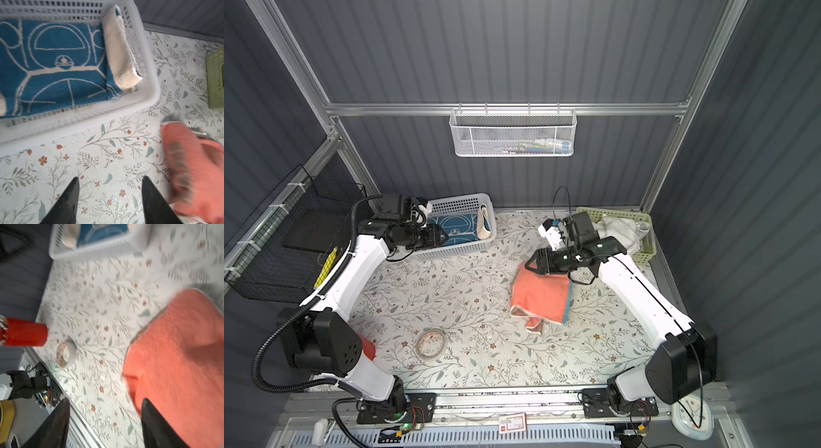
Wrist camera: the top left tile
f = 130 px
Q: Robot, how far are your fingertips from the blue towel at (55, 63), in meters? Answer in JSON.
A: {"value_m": 0.259}
